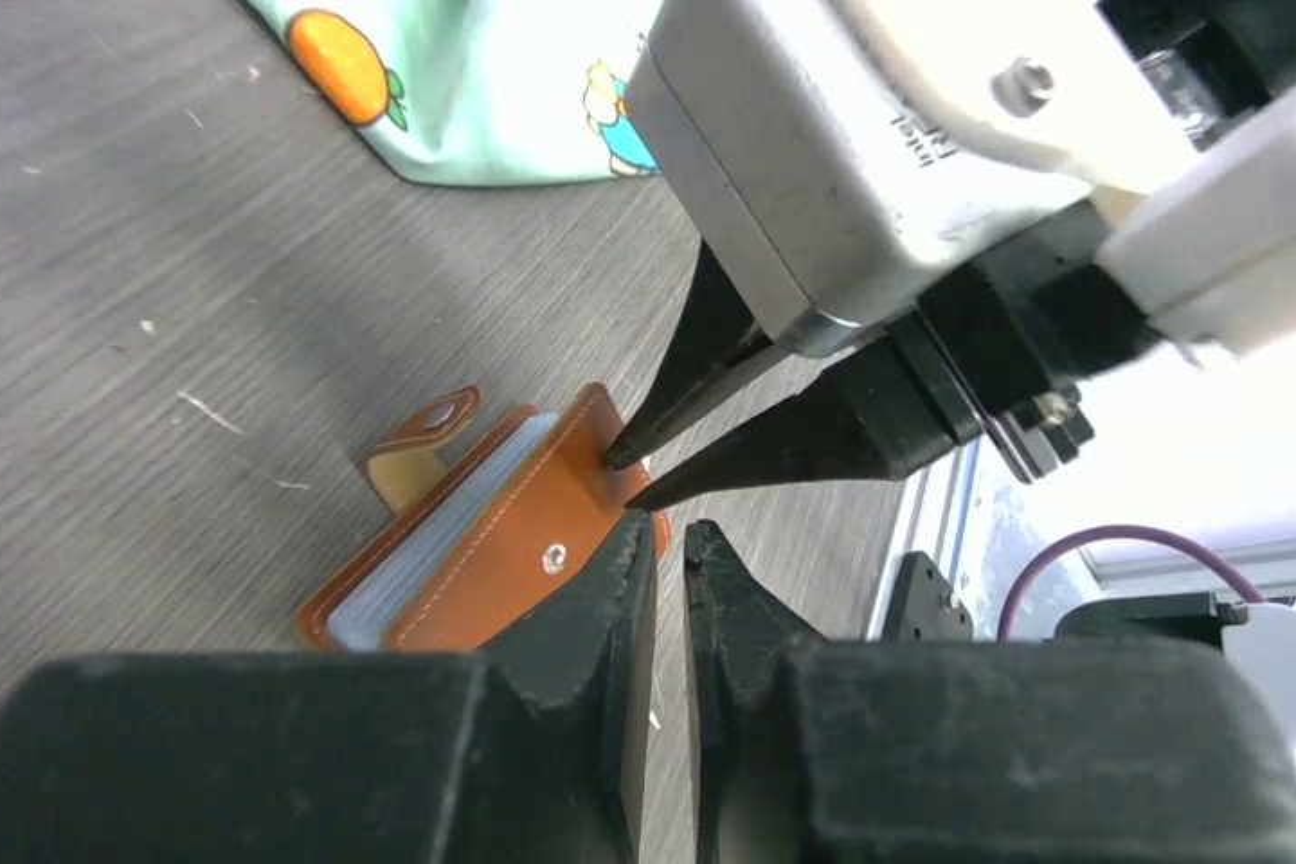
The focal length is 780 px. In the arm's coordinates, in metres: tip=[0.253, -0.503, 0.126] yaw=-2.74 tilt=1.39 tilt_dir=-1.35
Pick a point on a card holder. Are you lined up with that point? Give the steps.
Card holder: pixel (501, 530)
Where the gripper would land if lowered straight down: (470, 592)
Offset right in the picture ≈ 0.005 m
Offset up in the picture ≈ 0.017 m
Picture right, in the arm's axes = (cos(yaw), sin(yaw)) = (cos(-2.74), sin(-2.74)) = (-0.920, -0.391)
Picture up, in the arm's axes = (-sin(yaw), cos(yaw)) = (0.391, -0.920)
Move = offset right × picture right + offset up × picture up = 0.005 × (-0.920, -0.391) + 0.017 × (0.391, -0.920) = (0.002, -0.018) m
Goal = tip + move = (0.253, -0.503) + (0.002, -0.018) = (0.255, -0.521) m
Distance to move = √(0.002² + (-0.018)²) = 0.018 m
Lined up (within 0.02 m)? 0.018 < 0.02, so yes
